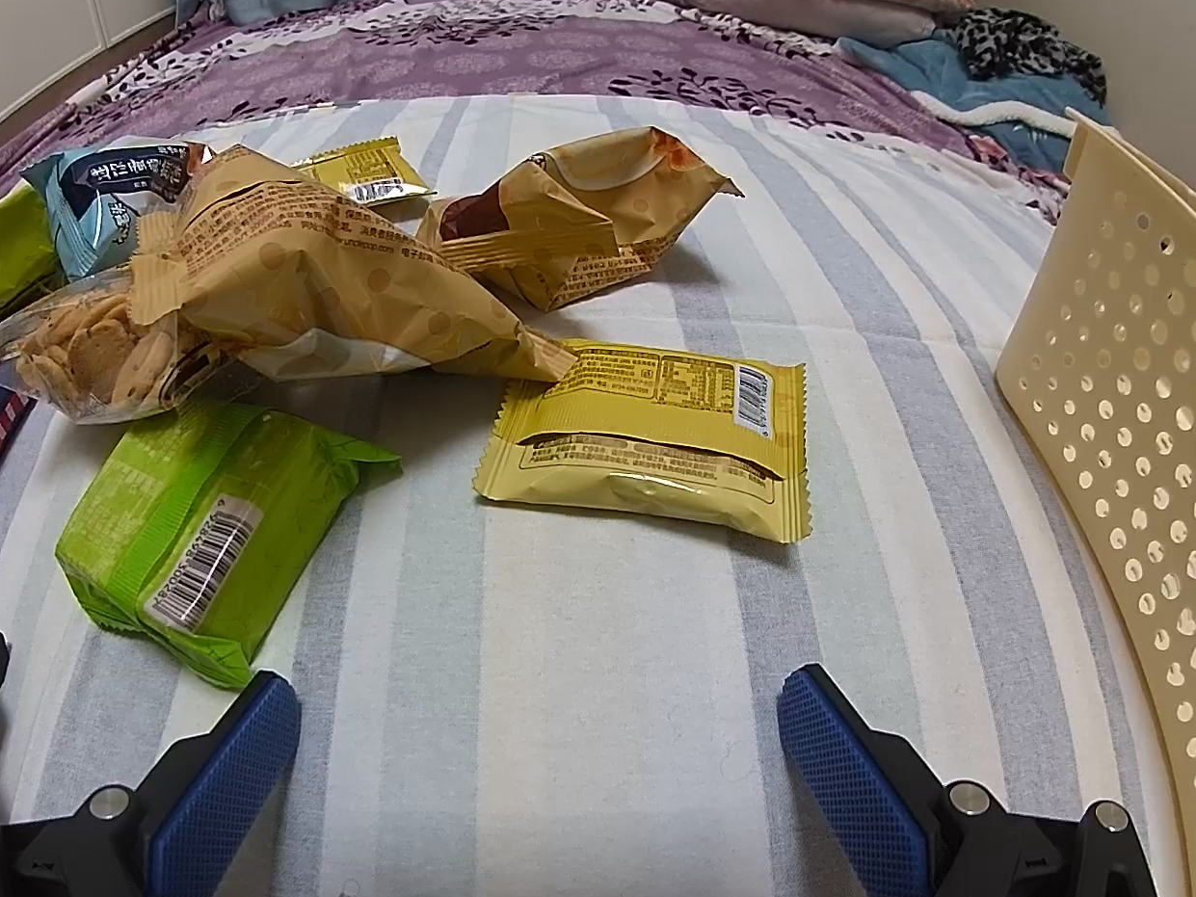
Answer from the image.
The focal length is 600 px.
(1) If the image were flipped vertically, which would be further left, the green pack or the yellow packet at [652, 440]?
Solution: the green pack
(2) If the arm carries something sideways from the yellow packet at [652, 440] to the green pack, which direction does it move across the picture, left or right?
Solution: left
